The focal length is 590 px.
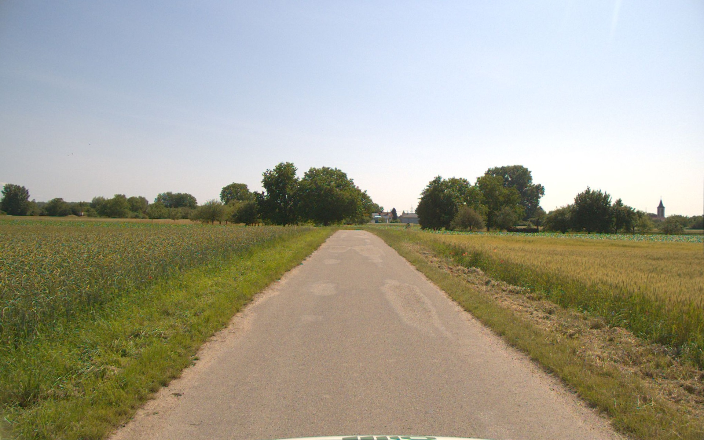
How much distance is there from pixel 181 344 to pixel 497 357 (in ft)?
11.8

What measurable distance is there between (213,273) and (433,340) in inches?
308

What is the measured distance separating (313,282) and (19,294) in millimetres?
7833

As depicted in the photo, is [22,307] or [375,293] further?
[375,293]

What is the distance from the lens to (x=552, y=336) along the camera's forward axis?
23.7ft

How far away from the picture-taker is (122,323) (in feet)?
25.1

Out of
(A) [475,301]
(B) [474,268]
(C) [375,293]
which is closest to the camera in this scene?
(A) [475,301]

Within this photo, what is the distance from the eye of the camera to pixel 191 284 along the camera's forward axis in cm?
1161

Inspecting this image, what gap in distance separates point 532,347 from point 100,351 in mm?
4832

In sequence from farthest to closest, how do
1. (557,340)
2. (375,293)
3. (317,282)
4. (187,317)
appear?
1. (317,282)
2. (375,293)
3. (187,317)
4. (557,340)

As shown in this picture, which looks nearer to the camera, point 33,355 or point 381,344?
point 33,355

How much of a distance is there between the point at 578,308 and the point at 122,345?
673 centimetres

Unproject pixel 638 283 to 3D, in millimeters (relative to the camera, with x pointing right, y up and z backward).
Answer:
(4740, -1086, -9991)

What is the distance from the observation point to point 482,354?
6901 mm

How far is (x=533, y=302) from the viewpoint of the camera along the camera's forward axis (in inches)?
412

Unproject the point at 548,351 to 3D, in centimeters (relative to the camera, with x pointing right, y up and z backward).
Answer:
(213, -143, -660)

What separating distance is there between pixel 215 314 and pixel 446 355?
3499 millimetres

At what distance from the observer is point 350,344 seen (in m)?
7.23

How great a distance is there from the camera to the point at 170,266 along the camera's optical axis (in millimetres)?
11695

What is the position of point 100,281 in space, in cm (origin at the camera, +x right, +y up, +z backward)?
(-375, -90, -861)

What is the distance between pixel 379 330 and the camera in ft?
26.9

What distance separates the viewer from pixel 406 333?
803cm

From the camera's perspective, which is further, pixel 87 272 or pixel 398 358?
pixel 87 272
